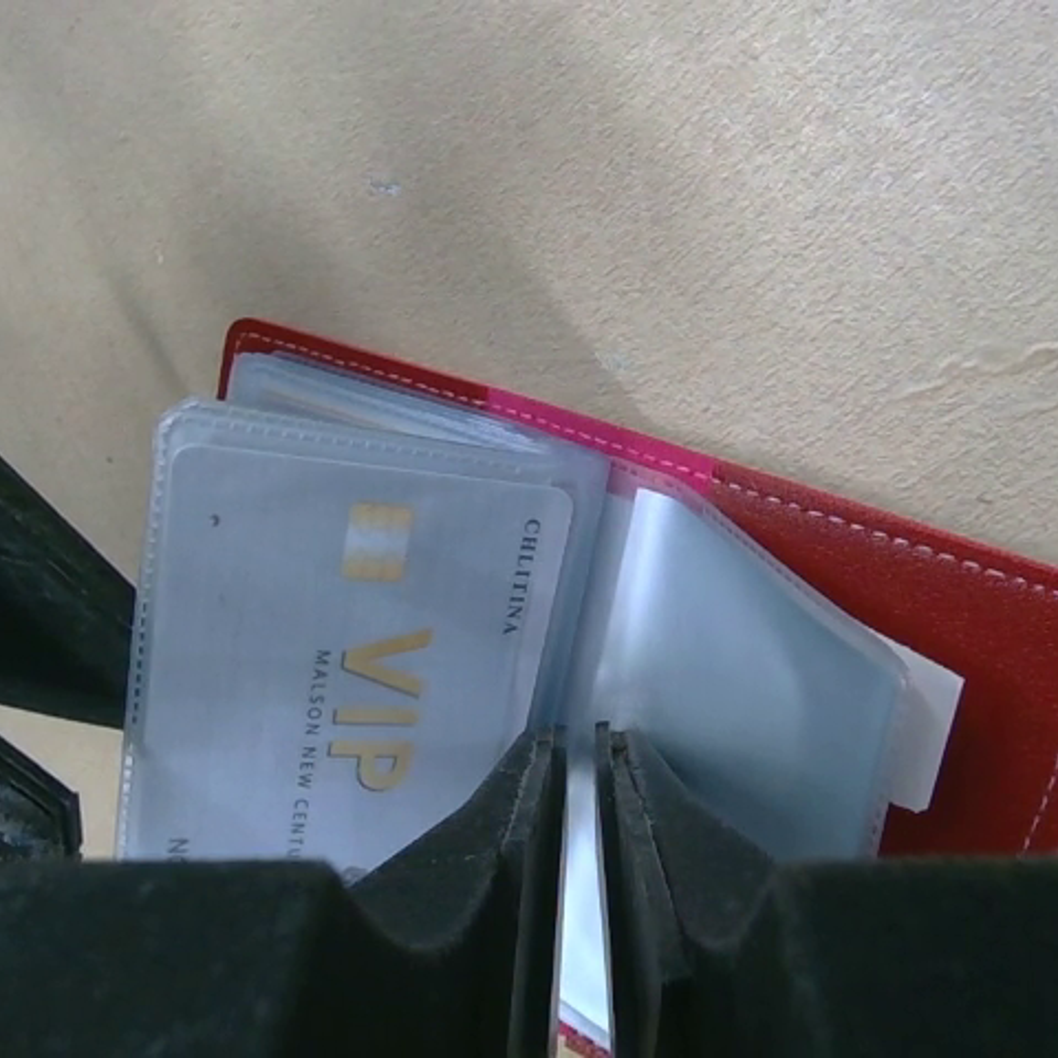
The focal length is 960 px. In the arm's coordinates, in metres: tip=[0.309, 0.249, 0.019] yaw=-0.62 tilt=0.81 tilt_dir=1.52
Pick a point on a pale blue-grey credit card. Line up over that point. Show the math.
Pale blue-grey credit card: pixel (349, 664)
Going straight down, the gripper lands at: (592, 767)
Error right in the picture ≈ -0.024 m
Error up in the picture ≈ 0.018 m
Picture right, in the arm's axes = (cos(yaw), sin(yaw)) = (cos(-0.62), sin(-0.62)) = (0.814, -0.581)
Picture up, in the arm's axes = (-sin(yaw), cos(yaw)) = (0.581, 0.814)
Move = error right × picture right + error up × picture up = -0.024 × (0.814, -0.581) + 0.018 × (0.581, 0.814) = (-0.009, 0.029) m
Target = tip + move = (0.309, 0.249) + (-0.009, 0.029) = (0.300, 0.278) m
Length of the move = √((-0.009)² + 0.029²) = 0.030 m
Already lined up (within 0.02 m)? 0.030 ≥ 0.02, so no
